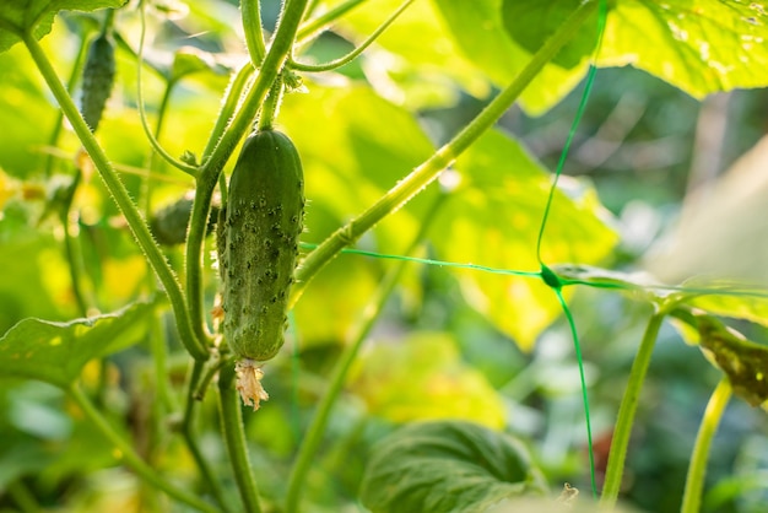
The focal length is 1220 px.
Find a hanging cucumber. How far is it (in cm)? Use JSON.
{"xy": [260, 253], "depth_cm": 44.6}
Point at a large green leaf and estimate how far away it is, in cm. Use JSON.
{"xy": [513, 232], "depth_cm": 75.4}
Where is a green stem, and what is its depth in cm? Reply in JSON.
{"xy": [119, 198], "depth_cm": 46.1}
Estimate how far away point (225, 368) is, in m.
0.489
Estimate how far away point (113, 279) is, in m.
0.825
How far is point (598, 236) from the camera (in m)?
0.721
